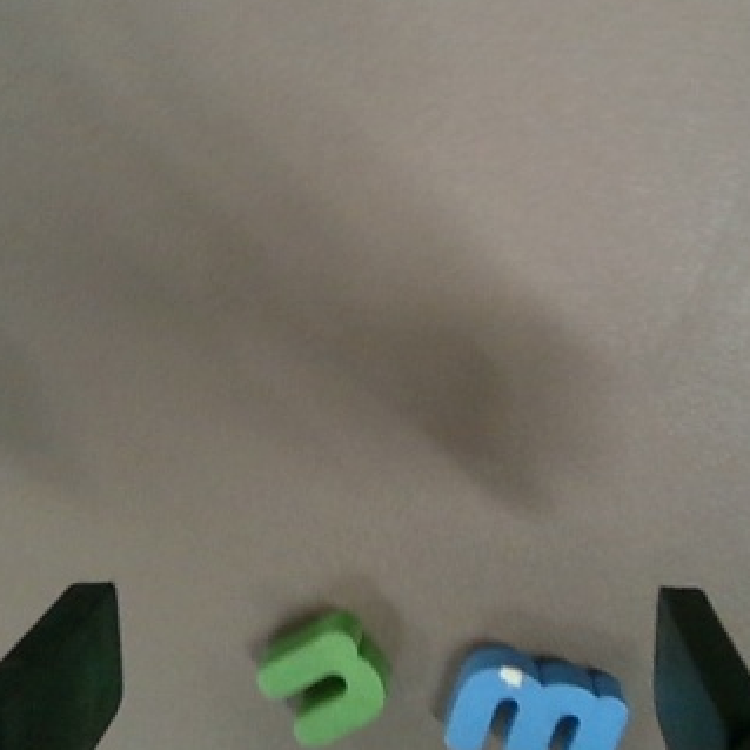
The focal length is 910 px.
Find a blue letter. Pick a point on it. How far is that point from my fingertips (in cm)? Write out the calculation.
Where the fingertips would meet: pixel (387, 639), depth ≈ 16.4 cm
Blue letter: pixel (556, 694), depth ≈ 19.4 cm
Forward = object depth - fingertip depth = 19.4 - 16.4 = 3.0 cm
Right of the fingertips ≈ 3.4 cm
Down from the fingertips ≈ 2.3 cm
Total distance = sqrt(forward^2 + right^2 + down^2) = sqrt(3.0^2 + 3.4^2 + 2.3^2) = 5.1 cm
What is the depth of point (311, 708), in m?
0.197
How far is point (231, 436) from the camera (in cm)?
18.9
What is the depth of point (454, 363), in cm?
18.4
